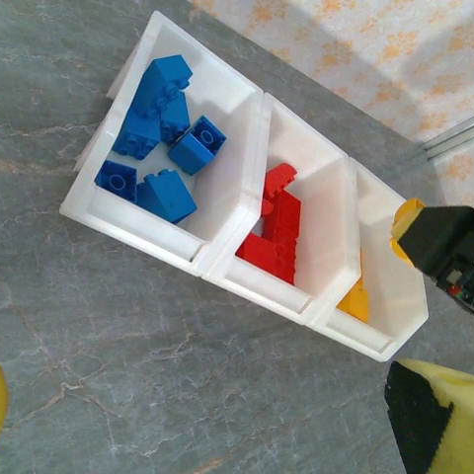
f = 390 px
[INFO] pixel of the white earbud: No white earbud visible.
[INFO] side offset from the gripper to the tray @ 135,238 (inches): left by 1.7
